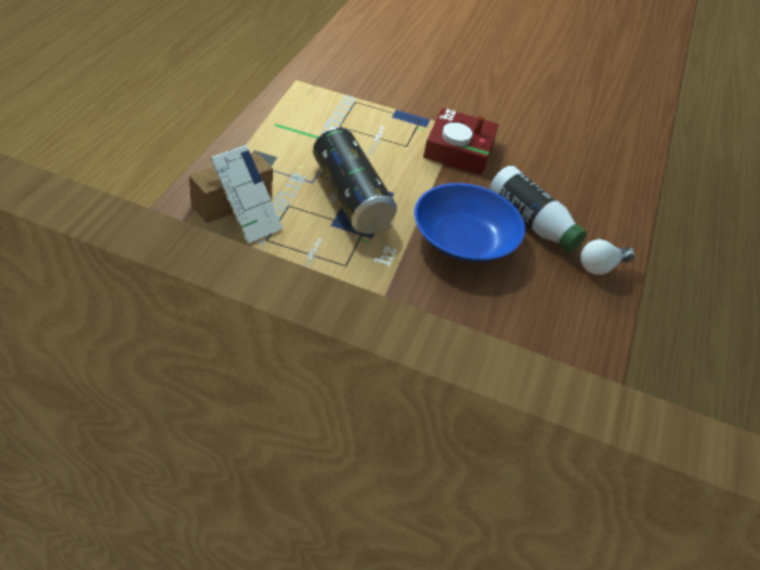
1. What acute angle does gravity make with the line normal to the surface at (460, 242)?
about 0 deg
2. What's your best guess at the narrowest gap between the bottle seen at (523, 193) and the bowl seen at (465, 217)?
about 0.010m
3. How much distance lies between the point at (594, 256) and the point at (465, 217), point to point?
about 0.151m
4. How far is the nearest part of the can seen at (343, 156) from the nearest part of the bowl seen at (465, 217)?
about 0.019m
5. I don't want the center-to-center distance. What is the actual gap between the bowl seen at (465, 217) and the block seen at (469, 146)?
about 0.062m
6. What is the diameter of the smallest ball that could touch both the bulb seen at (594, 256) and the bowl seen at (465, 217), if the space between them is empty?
about 0.068m
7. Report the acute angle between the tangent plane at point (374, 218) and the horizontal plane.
about 90 deg
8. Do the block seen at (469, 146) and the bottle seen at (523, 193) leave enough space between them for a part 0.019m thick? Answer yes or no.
yes
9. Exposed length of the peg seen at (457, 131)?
about 0.008m
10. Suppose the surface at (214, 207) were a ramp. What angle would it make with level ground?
about 90 deg
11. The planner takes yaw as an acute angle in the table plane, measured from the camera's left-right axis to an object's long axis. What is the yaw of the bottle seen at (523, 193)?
about 52 deg
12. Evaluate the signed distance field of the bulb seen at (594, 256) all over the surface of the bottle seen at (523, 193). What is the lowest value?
about 0.010m
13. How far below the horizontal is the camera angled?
about 46 deg
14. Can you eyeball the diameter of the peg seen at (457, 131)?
about 0.035m
